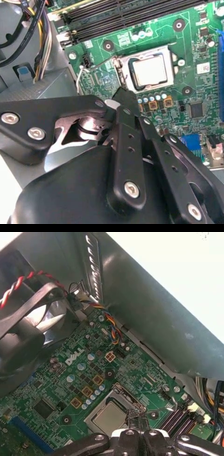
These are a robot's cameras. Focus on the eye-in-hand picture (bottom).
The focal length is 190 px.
Query: Give me the range from the camera to the grey metal box located at 187,302.
A: 19.1 centimeters B: 4.9 centimeters C: 9.7 centimeters
Result: C
Query: What is the depth value of the case fan located at 15,335?
A: 50.2 centimeters B: 24.5 centimeters C: 5.8 centimeters D: 12.0 centimeters
Result: D
Query: Need to know if the spot at pixel 114,385 is further from the camera than the spot at pixel 3,289.
A: No B: Yes
Result: B
Query: Find the distance between the cpu located at 109,416 and the camera.
A: 22.2 centimeters B: 12.4 centimeters
Result: A
Query: Judging from the image, how far is the grey metal box located at 187,302 from the cpu located at 109,416?
A: 17.2 centimeters B: 12.2 centimeters
Result: A
Query: Okay, the spot at pixel 139,372 versus the spot at pixel 209,352: which one's closer to the camera?
A: the spot at pixel 139,372 B: the spot at pixel 209,352
Result: B
